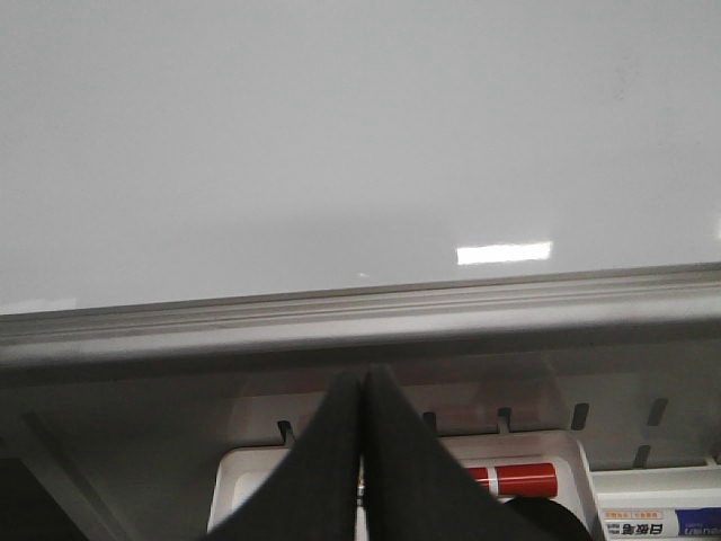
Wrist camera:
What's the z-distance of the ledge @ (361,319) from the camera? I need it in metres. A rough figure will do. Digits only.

0.20

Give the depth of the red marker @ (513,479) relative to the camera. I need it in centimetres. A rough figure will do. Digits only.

30

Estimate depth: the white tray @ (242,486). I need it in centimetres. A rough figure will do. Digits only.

31

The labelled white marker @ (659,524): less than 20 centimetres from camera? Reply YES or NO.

NO

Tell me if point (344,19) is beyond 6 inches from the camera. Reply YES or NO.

YES

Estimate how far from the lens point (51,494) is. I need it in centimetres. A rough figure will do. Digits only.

34

